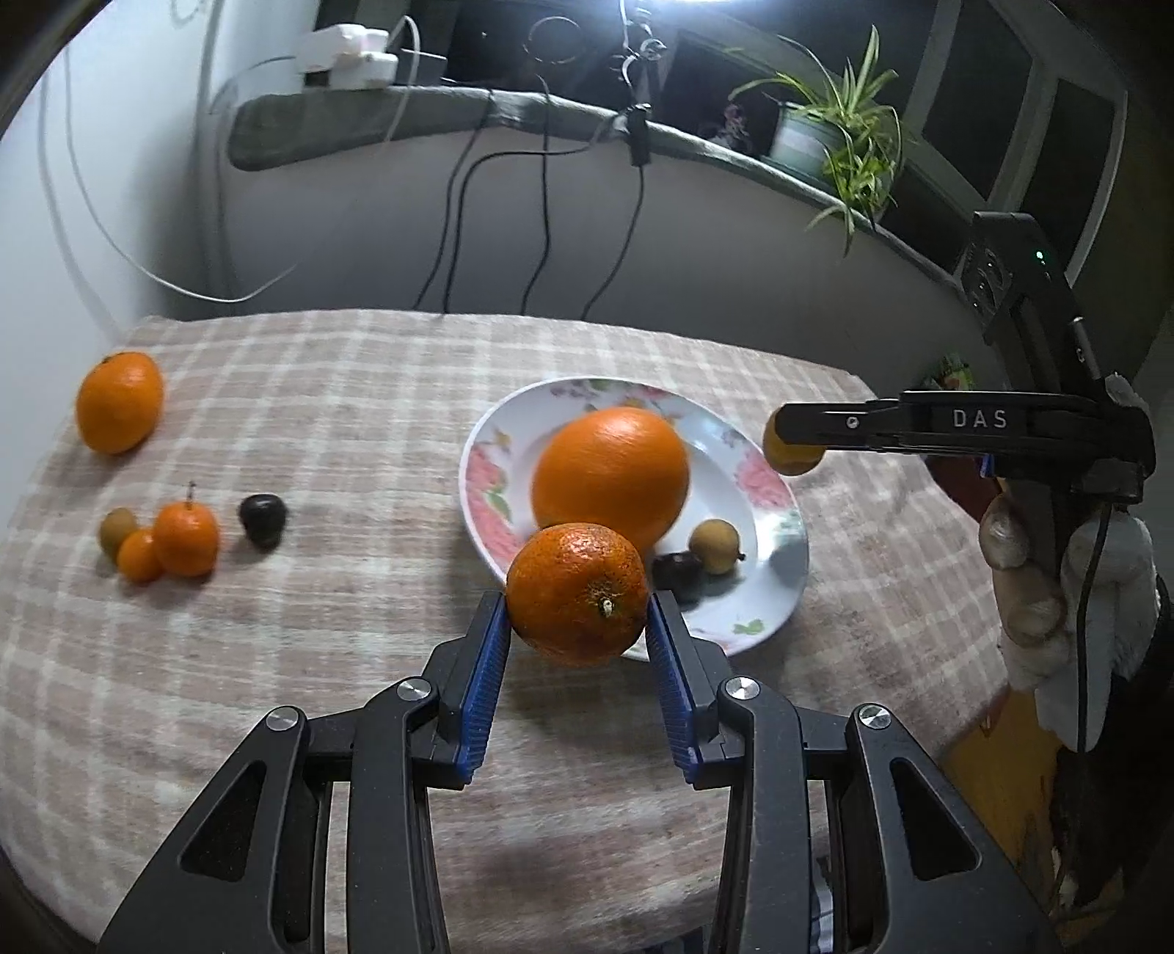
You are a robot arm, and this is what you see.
Suppose a depth sensor read the large orange at (611, 478) as exactly as far away as the mandarin at (578, 593), and the reading for the mandarin at (578, 593) was accurate. Was the reading for the large orange at (611, 478) too low or too high? too low
To put the plate at (764, 588) dead centre, is aiming the camera a bit more to the left the correct fix? no
